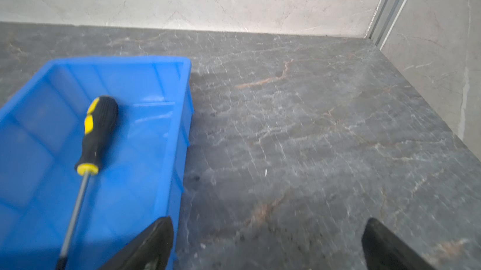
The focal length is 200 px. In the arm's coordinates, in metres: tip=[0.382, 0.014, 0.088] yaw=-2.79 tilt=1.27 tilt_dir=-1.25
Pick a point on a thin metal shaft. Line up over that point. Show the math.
Thin metal shaft: pixel (86, 175)
Going straight down, the gripper lands at: (258, 263)
Error right in the image ≈ -0.151 m
Error up in the image ≈ 0.055 m
Image right, in the arm's axes = (cos(yaw), sin(yaw)) = (cos(-2.79), sin(-2.79)) = (-0.939, -0.344)
Image up, in the arm's axes = (-sin(yaw), cos(yaw)) = (0.344, -0.939)
Move = error right × image right + error up × image up = -0.151 × (-0.939, -0.344) + 0.055 × (0.344, -0.939) = (0.161, 0.000) m
New position = tip + move = (0.382, 0.014) + (0.161, 0.000) = (0.543, 0.014) m
Length of the move = √(0.161² + 0.000²) = 0.161 m
Already lined up (within 0.02 m)? 0.161 ≥ 0.02, so no
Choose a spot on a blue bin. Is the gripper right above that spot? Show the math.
Blue bin: pixel (134, 191)
Going straight down, the gripper lands at: (258, 263)
Error right in the image ≈ -0.111 m
Error up in the image ≈ 0.048 m
Image right, in the arm's axes = (cos(yaw), sin(yaw)) = (cos(-2.79), sin(-2.79)) = (-0.939, -0.344)
Image up, in the arm's axes = (-sin(yaw), cos(yaw)) = (0.344, -0.939)
Move = error right × image right + error up × image up = -0.111 × (-0.939, -0.344) + 0.048 × (0.344, -0.939) = (0.121, -0.007) m
New position = tip + move = (0.382, 0.014) + (0.121, -0.007) = (0.503, 0.007) m
Length of the move = √(0.121² + (-0.007)²) = 0.121 m
Lined up (within 0.02 m)? 0.121 ≥ 0.02, so no
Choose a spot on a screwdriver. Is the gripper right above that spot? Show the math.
Screwdriver: pixel (101, 116)
Going straight down, the gripper lands at: (258, 263)
Error right in the image ≈ -0.163 m
Error up in the image ≈ 0.109 m
Image right, in the arm's axes = (cos(yaw), sin(yaw)) = (cos(-2.79), sin(-2.79)) = (-0.939, -0.344)
Image up, in the arm's axes = (-sin(yaw), cos(yaw)) = (0.344, -0.939)
Move = error right × image right + error up × image up = -0.163 × (-0.939, -0.344) + 0.109 × (0.344, -0.939) = (0.191, -0.046) m
New position = tip + move = (0.382, 0.014) + (0.191, -0.046) = (0.573, -0.032) m
Length of the move = √(0.191² + (-0.046)²) = 0.196 m
Lined up (within 0.02 m)? 0.196 ≥ 0.02, so no
